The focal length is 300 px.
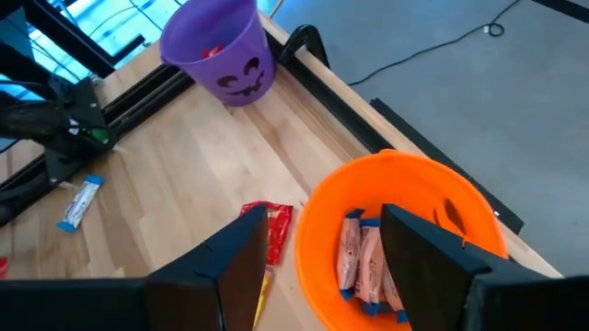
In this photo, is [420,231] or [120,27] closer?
[420,231]

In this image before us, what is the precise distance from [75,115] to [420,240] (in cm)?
63.4

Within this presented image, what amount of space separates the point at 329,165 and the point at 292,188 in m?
0.06

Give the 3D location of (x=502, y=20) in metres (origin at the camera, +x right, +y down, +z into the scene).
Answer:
(0.960, -0.690, 1.406)

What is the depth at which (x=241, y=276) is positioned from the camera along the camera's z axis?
72 mm

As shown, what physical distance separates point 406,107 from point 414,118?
0.07m

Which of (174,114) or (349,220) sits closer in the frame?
(349,220)

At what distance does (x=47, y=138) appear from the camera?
0.45 m

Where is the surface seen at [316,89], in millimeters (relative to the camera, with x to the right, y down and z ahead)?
(23, -110, 434)

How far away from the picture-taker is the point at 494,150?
3.802 ft

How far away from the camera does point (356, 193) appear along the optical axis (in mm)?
283

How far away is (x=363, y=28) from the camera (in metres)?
1.65

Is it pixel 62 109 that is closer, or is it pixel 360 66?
pixel 62 109

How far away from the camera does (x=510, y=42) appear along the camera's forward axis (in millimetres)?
1339

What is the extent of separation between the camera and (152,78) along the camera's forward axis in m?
0.54

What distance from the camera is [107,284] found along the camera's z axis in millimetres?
35

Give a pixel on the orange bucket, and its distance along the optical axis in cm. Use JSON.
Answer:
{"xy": [420, 188], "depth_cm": 26.7}

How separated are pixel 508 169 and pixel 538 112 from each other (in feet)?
0.92
